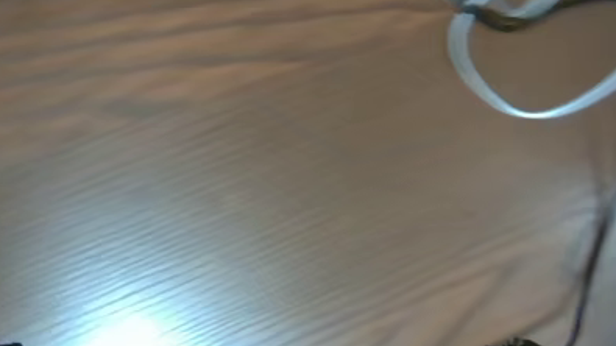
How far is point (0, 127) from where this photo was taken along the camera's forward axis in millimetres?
207

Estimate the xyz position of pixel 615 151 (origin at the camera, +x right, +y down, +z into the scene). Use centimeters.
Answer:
(23.0, -1.5, 40.6)

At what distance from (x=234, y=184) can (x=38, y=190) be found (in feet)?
0.313

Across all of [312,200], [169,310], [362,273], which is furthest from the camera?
[362,273]

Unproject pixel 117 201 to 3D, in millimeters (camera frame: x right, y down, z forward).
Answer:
(-92, 14, 236)

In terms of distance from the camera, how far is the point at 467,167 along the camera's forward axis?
1.110 ft

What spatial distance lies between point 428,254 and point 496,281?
0.228 feet

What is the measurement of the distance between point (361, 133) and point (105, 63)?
144 mm

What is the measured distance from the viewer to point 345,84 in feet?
0.939

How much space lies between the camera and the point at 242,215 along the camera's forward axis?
0.883 ft

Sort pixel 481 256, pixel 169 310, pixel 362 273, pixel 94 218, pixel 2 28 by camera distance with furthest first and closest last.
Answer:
1. pixel 481 256
2. pixel 362 273
3. pixel 169 310
4. pixel 94 218
5. pixel 2 28

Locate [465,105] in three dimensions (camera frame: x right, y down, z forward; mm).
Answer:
(97, -42, 329)

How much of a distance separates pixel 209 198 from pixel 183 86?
5.8 centimetres

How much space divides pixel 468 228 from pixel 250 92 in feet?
0.590

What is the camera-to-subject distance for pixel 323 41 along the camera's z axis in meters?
0.275

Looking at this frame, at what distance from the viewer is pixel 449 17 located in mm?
312

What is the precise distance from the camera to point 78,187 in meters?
0.227

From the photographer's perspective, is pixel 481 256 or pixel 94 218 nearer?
pixel 94 218

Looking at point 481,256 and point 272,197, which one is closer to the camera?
point 272,197

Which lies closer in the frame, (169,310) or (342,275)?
(169,310)

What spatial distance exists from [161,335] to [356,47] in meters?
0.188

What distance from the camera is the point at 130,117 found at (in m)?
0.233

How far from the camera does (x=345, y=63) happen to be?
284mm
